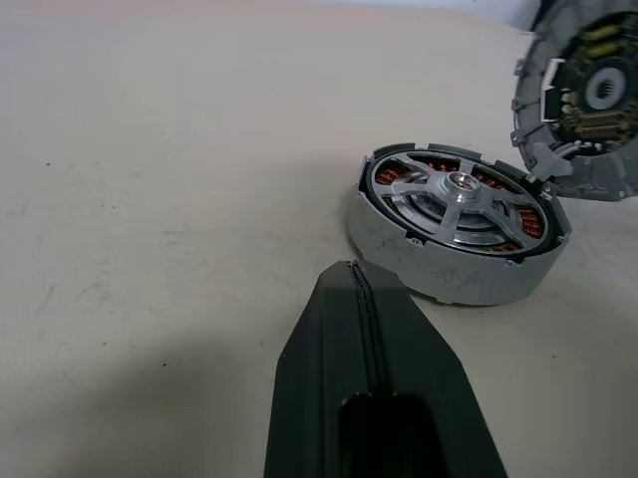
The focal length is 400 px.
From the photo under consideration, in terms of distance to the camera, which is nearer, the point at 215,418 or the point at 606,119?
the point at 215,418

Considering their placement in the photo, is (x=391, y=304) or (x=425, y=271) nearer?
(x=391, y=304)

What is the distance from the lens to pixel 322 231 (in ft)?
0.597

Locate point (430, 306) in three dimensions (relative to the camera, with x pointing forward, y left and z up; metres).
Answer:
(0.155, -0.044, -0.026)

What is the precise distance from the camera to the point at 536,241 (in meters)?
0.153

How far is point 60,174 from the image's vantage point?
0.628 ft

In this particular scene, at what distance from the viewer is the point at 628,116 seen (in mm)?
140

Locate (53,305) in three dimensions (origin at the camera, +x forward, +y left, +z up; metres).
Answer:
(0.132, 0.090, -0.022)

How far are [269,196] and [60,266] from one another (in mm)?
95

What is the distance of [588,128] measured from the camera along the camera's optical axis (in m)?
0.151

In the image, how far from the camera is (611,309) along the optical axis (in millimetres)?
164

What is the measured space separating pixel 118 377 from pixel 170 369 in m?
0.015

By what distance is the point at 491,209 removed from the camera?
0.164 metres

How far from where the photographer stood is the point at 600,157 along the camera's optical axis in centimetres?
14.9

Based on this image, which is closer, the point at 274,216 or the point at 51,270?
the point at 51,270

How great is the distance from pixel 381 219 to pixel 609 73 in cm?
10.0

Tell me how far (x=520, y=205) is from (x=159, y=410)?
0.529 ft

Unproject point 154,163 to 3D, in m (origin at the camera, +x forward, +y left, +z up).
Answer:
(0.209, 0.087, 0.041)

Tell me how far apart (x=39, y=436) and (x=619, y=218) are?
0.284 meters

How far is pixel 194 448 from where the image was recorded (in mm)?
102

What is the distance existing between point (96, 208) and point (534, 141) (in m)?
0.196

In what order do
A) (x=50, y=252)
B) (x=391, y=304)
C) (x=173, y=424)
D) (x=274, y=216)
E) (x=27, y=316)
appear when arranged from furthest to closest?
1. (x=274, y=216)
2. (x=50, y=252)
3. (x=27, y=316)
4. (x=173, y=424)
5. (x=391, y=304)

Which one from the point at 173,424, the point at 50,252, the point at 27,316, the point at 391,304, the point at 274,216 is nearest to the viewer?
the point at 391,304
